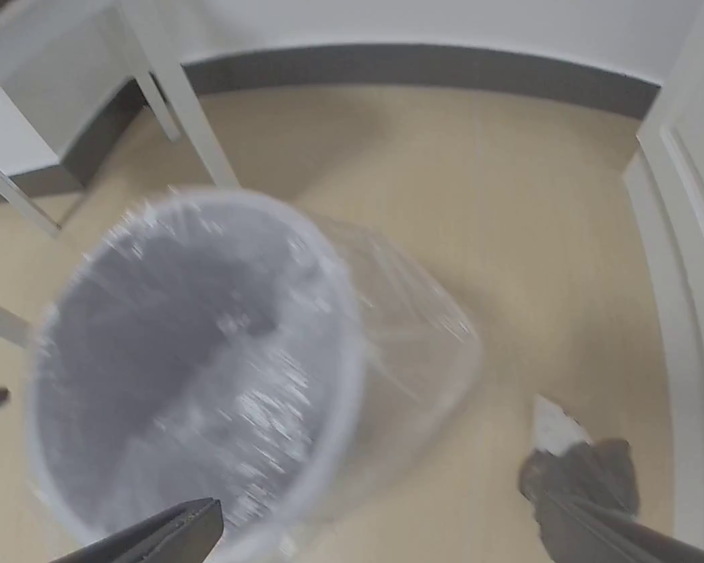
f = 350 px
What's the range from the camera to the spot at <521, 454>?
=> 32.7 cm.
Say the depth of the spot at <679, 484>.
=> 25.9 cm.
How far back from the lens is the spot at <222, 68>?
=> 70.0 cm.
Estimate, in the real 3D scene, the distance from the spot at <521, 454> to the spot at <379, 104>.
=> 64.5 cm.
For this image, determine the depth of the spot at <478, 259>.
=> 45.5 cm.
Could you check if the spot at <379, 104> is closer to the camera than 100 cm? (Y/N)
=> Y.
